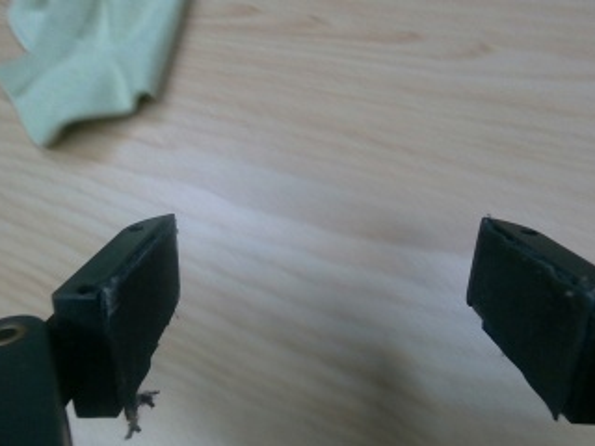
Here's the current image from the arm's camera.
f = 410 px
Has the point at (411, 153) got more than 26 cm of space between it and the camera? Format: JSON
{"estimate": false}
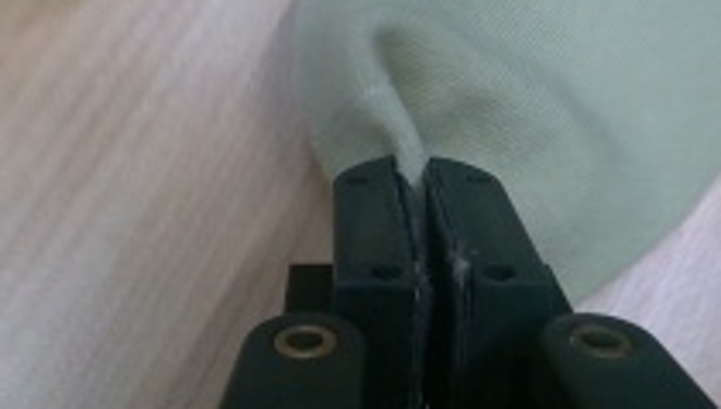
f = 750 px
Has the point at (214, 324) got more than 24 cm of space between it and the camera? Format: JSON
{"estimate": false}
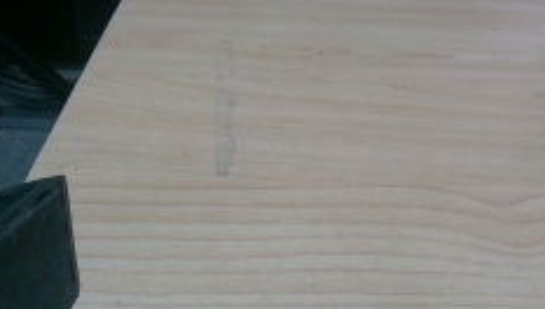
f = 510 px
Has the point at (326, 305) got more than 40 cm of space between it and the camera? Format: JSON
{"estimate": false}
